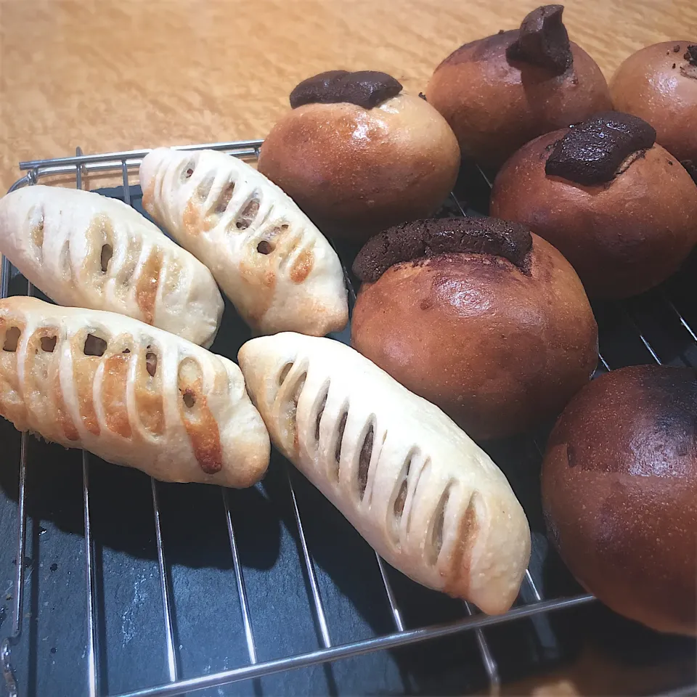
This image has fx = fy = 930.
the round brown bun near [475, 320] to the elongated bread roll near [391, 466] straight line: 59 mm
estimated width of the round brown bun near [475, 320]: 90 mm
the elongated bread roll near [391, 466] est. width: 45 mm
true length of the dark chocolate piece near [443, 242]: 62 mm
